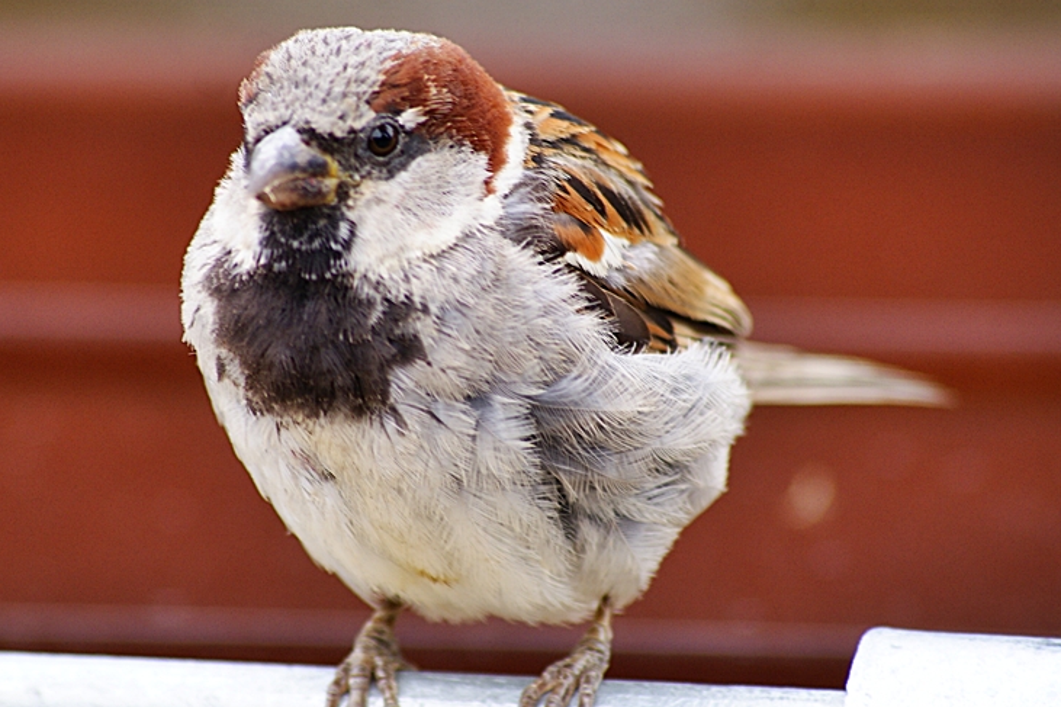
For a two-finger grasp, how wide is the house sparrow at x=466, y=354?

Approx. 6.9 centimeters

